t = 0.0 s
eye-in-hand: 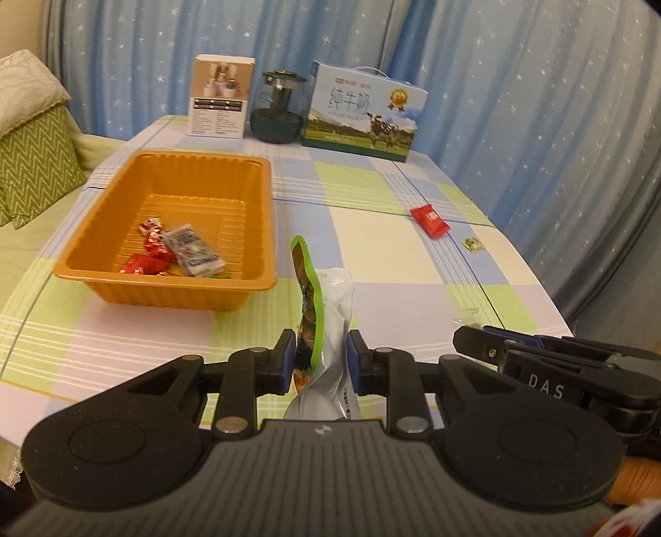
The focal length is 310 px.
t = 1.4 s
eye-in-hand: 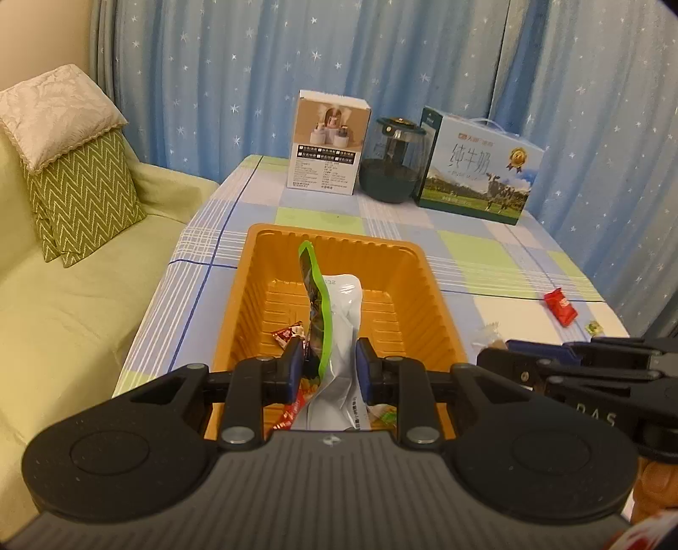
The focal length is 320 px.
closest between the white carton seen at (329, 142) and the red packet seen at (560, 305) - the red packet
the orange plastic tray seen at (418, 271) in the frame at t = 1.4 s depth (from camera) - 368 millimeters
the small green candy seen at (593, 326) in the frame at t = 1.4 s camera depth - 410 millimeters
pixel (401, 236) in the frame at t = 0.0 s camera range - 484 millimeters
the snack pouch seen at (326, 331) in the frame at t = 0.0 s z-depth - 136 millimeters
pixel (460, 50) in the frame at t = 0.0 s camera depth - 702 millimeters
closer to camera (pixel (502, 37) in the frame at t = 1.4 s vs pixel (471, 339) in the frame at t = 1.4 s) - pixel (471, 339) in the frame at t = 1.4 s
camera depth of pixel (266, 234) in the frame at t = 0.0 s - 309 millimeters
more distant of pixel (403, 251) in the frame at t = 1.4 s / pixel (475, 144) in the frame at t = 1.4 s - pixel (475, 144) in the frame at t = 1.4 s
